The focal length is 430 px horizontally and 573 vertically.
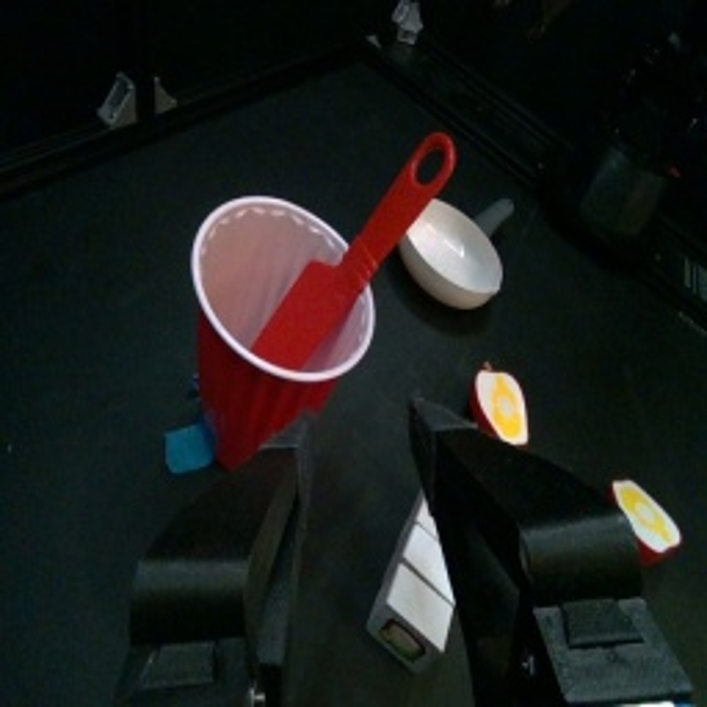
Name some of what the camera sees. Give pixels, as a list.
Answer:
- knife [360,260]

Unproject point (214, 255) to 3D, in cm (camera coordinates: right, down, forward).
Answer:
(-8.1, -4.4, 24.8)

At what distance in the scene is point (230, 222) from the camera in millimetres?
249

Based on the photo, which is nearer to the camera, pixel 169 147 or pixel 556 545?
pixel 556 545

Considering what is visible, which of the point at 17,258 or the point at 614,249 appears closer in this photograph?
the point at 17,258

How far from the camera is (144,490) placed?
0.853 ft

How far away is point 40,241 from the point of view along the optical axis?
331 mm

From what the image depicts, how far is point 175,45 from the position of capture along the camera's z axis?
1.490 feet

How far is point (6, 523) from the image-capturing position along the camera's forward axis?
22.7 centimetres

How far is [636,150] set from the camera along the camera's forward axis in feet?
2.34

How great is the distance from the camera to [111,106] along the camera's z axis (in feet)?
1.36

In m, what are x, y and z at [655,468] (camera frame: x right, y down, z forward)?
(0.322, 0.089, 0.458)

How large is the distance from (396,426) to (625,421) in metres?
0.30

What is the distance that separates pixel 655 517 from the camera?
36.7cm

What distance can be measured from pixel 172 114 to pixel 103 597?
384 millimetres

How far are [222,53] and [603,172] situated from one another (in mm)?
608

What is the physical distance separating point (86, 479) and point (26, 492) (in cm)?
2.9

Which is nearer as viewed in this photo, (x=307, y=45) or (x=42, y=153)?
(x=42, y=153)
